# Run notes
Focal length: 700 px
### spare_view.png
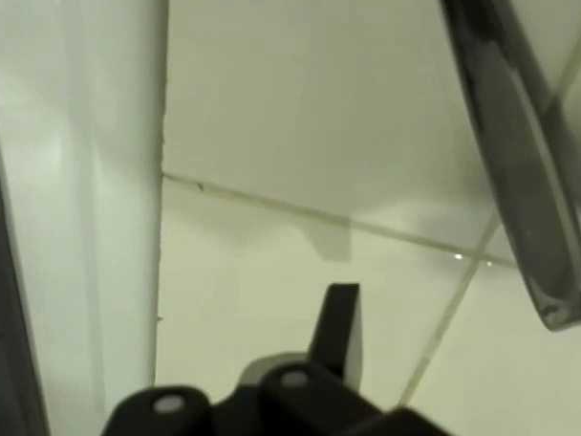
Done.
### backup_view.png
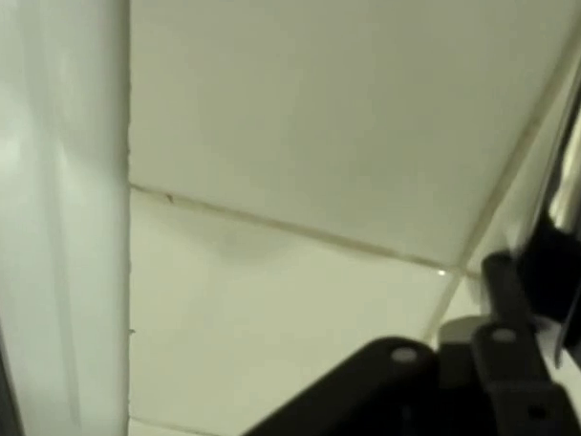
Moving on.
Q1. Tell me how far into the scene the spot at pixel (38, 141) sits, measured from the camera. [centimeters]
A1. 18.0 centimetres

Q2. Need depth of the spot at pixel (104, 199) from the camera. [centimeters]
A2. 18.7 centimetres

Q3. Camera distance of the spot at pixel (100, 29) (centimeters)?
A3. 14.9 centimetres

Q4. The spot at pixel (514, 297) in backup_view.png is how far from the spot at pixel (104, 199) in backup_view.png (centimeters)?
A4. 10.6 centimetres

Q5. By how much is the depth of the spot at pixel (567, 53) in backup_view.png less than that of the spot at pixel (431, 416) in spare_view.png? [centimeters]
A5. 11.3 centimetres

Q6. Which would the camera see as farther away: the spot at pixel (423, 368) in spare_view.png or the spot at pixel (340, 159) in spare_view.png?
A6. the spot at pixel (423, 368) in spare_view.png

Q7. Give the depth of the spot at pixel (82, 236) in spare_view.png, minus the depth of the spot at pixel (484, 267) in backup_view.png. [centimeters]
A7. 6.1 centimetres

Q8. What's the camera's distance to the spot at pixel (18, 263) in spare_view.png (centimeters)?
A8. 23.7 centimetres

